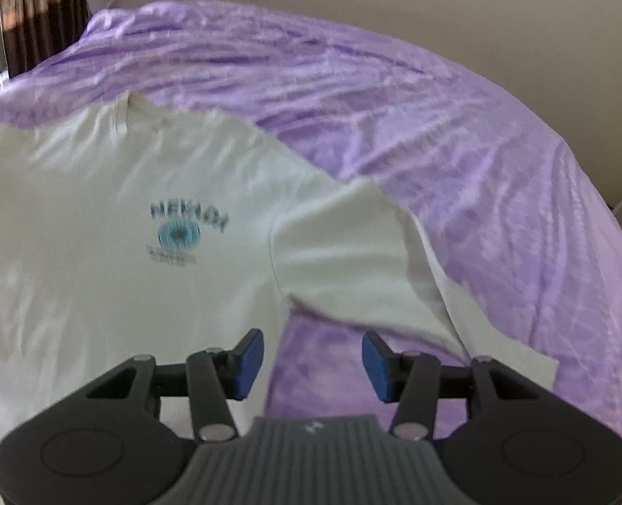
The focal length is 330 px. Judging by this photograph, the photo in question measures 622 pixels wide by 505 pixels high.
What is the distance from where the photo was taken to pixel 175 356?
0.862ft

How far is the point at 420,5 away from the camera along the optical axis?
1.22 m

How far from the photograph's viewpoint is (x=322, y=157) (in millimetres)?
456

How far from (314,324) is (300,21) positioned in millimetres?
919

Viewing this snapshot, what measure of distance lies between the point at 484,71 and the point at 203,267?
69.83 inches

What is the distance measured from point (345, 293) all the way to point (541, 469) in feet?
0.98

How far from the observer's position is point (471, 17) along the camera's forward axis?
1.19 metres

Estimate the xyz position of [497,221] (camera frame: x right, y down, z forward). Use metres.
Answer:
(0.286, -0.049, 0.446)

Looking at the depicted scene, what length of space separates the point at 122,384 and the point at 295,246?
11.21 inches

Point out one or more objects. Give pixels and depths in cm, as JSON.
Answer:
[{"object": "white long-sleeved shirt", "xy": [111, 245], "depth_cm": 31.5}, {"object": "purple bedspread", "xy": [472, 139], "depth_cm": 56.8}]

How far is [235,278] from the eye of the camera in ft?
1.06

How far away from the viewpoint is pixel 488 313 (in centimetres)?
35.4

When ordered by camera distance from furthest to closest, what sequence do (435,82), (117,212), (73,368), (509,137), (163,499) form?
(435,82) > (509,137) > (117,212) > (73,368) > (163,499)

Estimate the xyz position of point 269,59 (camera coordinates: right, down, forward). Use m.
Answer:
(-0.096, -0.435, 0.646)

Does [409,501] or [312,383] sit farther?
[312,383]

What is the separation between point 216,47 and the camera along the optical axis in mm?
610

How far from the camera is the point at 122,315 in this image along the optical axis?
0.27 meters

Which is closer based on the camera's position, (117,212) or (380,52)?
(117,212)
